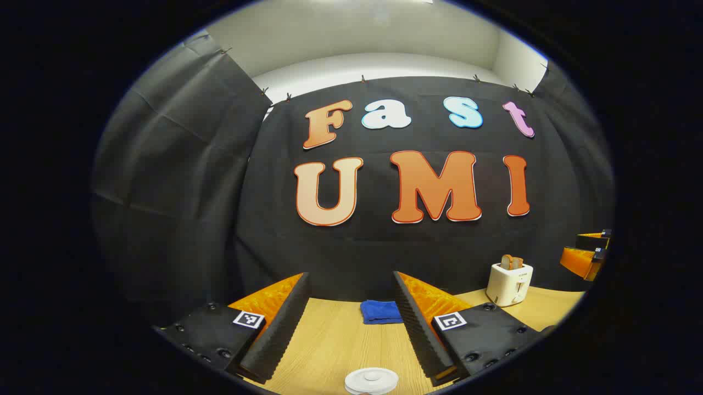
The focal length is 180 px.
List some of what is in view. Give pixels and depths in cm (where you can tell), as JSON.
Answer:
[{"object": "pale wooden table", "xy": [335, 346]}, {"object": "folded blue cloth", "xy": [380, 311], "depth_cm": 51.1}, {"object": "white toaster", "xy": [509, 284]}, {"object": "round white teacup lid", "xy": [372, 379]}]

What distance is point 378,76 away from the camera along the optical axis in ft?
3.462

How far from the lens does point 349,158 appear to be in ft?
2.581

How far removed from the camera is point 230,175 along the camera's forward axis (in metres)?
0.739

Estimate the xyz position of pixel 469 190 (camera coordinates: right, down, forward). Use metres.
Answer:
(0.478, -0.049, 0.597)

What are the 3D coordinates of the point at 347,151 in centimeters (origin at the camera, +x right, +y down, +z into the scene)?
(-2.2, -26.7, 80.3)

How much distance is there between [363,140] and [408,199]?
388 mm

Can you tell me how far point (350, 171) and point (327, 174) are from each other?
4.37 inches

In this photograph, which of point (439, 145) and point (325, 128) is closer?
point (439, 145)

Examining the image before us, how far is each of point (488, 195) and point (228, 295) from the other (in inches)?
50.19

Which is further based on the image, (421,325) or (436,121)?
(436,121)

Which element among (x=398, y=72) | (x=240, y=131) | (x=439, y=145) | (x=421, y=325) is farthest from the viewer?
(x=398, y=72)

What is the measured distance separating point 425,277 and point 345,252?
0.369 metres

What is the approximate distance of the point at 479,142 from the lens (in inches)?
24.01

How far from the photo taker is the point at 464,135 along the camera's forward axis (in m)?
0.652

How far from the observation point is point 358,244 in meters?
0.712

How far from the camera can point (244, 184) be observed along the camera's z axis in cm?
83.3

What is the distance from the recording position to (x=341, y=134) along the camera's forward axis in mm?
841
